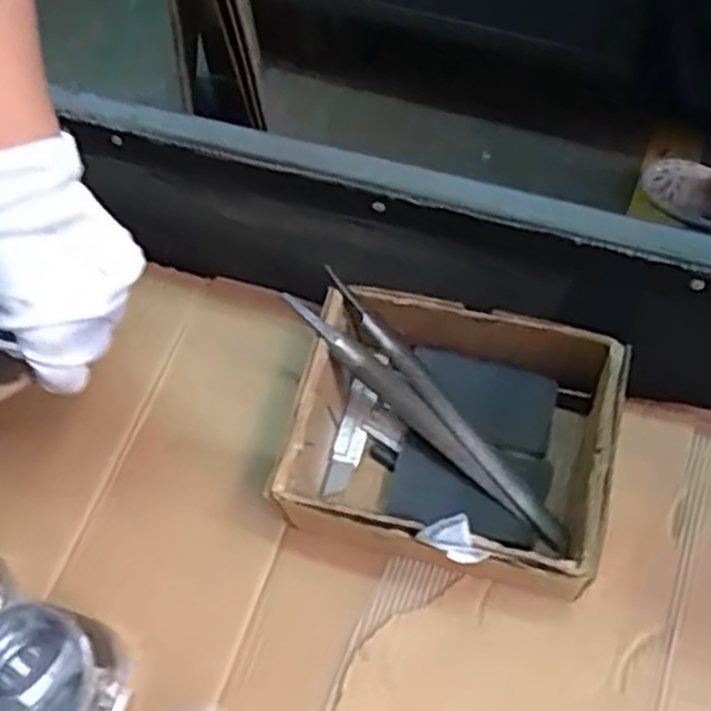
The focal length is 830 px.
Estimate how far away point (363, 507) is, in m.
0.504
